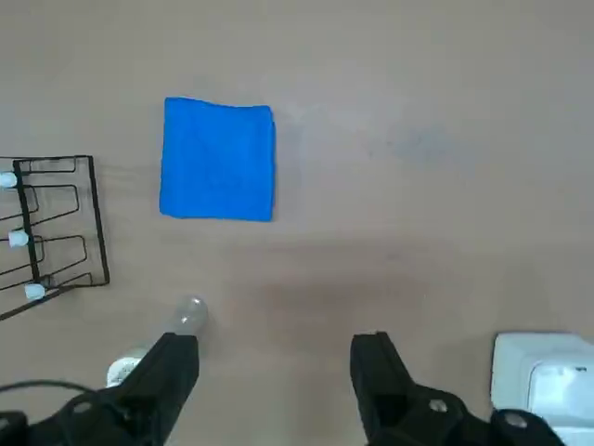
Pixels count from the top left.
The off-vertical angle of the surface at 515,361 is 0 degrees.
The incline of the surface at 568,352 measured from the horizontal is 86 degrees.
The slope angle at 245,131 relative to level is 4 degrees.
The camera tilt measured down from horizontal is 82 degrees.
